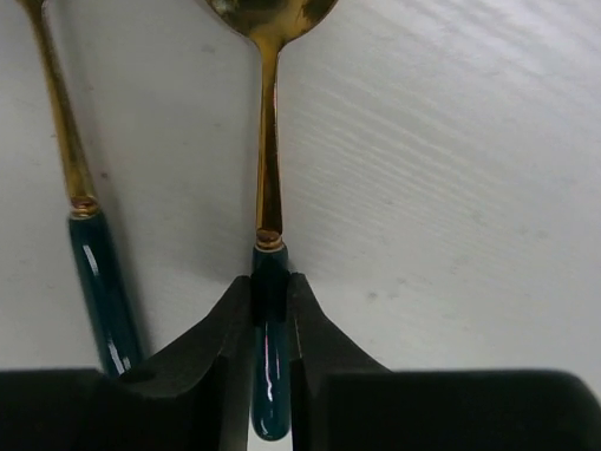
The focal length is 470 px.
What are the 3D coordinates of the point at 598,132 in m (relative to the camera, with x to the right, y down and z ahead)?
(0.085, -0.027, 0.134)

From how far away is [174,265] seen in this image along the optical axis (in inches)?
5.92

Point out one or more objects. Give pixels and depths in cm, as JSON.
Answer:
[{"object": "gripped spoon", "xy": [269, 10], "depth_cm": 10.7}]

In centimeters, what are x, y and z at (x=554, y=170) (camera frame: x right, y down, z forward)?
(7.5, -1.6, 13.9)

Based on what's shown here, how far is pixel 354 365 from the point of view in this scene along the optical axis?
3.07 inches

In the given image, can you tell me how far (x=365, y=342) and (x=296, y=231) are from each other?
0.167 feet

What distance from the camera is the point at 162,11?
11.7cm

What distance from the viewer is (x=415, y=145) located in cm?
13.5

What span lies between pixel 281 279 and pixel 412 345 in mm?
58

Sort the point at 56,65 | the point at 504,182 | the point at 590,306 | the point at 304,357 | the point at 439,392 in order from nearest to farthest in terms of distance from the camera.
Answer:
1. the point at 439,392
2. the point at 304,357
3. the point at 56,65
4. the point at 504,182
5. the point at 590,306

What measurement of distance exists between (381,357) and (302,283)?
0.056 m

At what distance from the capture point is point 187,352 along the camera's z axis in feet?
0.281

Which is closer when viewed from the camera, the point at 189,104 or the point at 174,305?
the point at 189,104

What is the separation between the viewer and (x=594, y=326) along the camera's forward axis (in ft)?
0.545

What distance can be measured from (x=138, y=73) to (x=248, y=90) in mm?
30

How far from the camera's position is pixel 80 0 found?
0.378ft

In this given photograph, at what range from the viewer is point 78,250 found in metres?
0.135
